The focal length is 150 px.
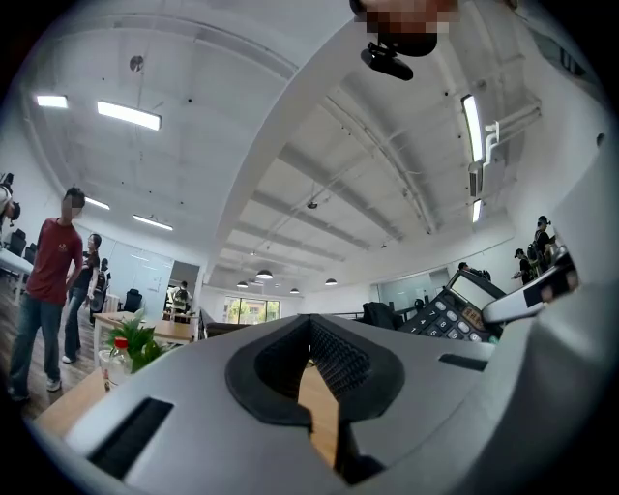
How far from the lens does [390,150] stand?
2.09 meters

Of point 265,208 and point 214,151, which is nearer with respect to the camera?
point 214,151

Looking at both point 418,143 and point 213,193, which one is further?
point 213,193

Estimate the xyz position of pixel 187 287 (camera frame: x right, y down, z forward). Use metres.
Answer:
(-4.194, 1.463, 4.014)

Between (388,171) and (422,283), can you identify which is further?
(422,283)

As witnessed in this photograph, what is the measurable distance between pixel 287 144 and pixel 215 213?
10.384ft

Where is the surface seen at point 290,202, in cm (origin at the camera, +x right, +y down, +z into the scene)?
(-52.7, -116.5, 387.8)

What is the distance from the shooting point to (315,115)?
1.87 m

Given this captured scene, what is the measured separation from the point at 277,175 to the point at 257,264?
4.73m

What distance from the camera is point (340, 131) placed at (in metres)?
2.08

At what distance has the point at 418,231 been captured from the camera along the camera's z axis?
4.88 metres

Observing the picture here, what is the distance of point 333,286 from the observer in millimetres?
6941

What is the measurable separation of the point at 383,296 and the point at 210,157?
24.790 ft

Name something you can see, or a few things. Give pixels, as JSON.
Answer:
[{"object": "calculator", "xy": [463, 309]}]

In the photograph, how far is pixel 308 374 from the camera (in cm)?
66.4

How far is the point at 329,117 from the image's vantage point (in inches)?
74.12

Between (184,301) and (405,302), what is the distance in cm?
795.2

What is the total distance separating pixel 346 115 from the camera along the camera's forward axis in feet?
5.29
